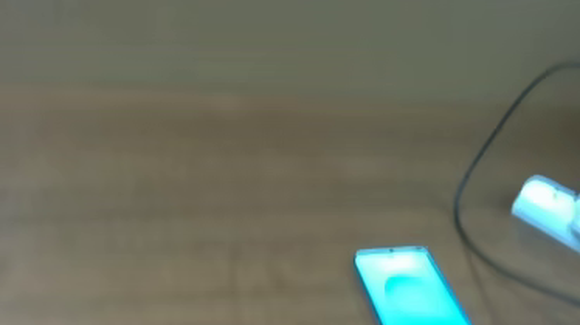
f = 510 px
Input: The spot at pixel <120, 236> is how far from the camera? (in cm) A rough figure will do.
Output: 41
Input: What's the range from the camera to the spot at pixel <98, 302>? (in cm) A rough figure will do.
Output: 35
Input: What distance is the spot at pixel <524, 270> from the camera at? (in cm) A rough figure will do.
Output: 44
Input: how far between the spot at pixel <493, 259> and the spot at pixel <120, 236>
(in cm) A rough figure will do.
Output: 33
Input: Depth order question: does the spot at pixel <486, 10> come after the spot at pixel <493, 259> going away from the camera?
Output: Yes
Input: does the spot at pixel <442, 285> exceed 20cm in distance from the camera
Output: Yes
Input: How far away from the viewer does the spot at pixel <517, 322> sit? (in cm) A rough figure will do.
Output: 39
